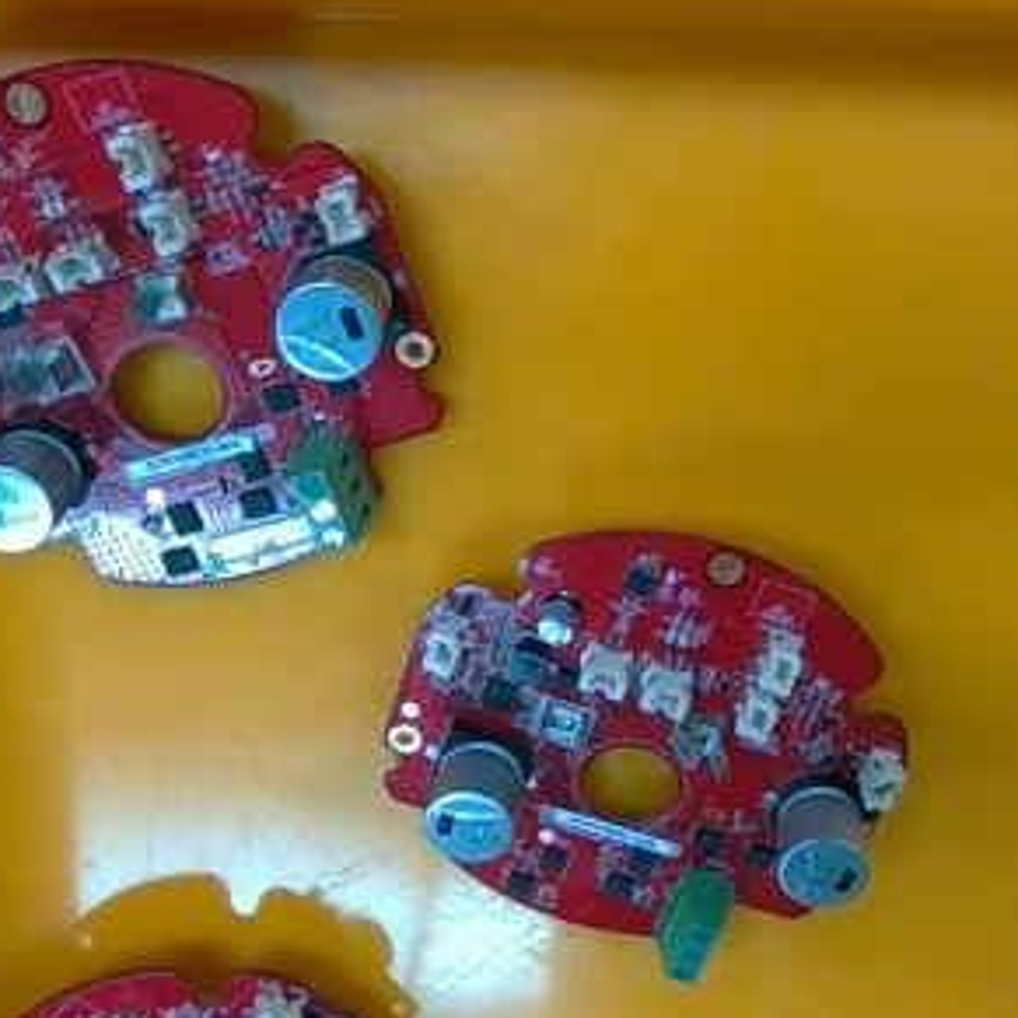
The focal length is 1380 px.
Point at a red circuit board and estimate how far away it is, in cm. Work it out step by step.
Pixel: (687, 645)
Edge pixels: (410, 654), (878, 810)
Size in pixels = sqrt((878 - 410)^2 + (810 - 654)^2) = 493 px
Actual size: about 8.8 cm
Depth = focal length * actual size / size in pixels = 1380 * 8.8 / 493 = 24.6 cm
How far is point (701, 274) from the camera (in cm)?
23.1
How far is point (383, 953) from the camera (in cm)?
27.8
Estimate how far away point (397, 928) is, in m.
0.276
